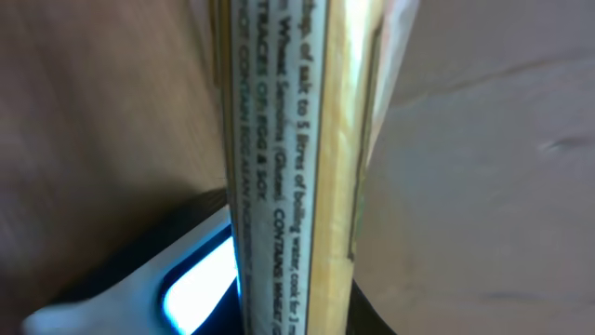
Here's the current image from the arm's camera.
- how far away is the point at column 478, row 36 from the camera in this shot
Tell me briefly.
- 17.1cm, roughly.
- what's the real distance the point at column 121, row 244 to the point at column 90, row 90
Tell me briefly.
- approx 9.2cm
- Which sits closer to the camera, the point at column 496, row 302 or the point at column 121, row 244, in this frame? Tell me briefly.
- Pretty sure it's the point at column 121, row 244.
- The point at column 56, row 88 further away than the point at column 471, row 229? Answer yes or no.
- No.
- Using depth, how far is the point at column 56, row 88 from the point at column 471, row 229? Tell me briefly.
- 26.6cm or so.
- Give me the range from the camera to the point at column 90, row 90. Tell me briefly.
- The camera is 17.6cm from the point at column 90, row 90.
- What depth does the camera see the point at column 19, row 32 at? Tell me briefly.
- Close to 15.3cm.
